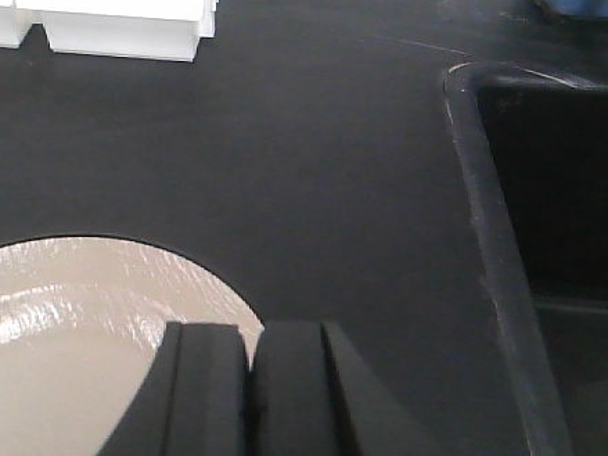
Query: How far back from the lens is the recessed black sink seen at (600, 229) (centimeters)?
Result: 71.8 centimetres or so.
Query: the surface at (306, 79) further than 80 centimetres from cam
Result: no
Query: Camera-to-surface at (10, 290) range (centimeters)?
Result: I'd say 35.2 centimetres.
Query: Give me the depth of the surface at (459, 367). (in centimeters)
Result: Approximately 39.1 centimetres.
Query: Looking at this photo, what's the depth of the surface at (382, 300) (centimeters)?
Result: About 42.1 centimetres.
Query: What's the camera depth reading for the surface at (508, 67) (centimeters)?
Result: Around 62.4 centimetres.
Query: What's the range from the camera to the surface at (344, 452) (centimeters)?
Result: Close to 9.1 centimetres.
Query: How far from the surface at (306, 79) is the surface at (508, 67) (centimeters)?
Result: About 18.3 centimetres, straight-line.
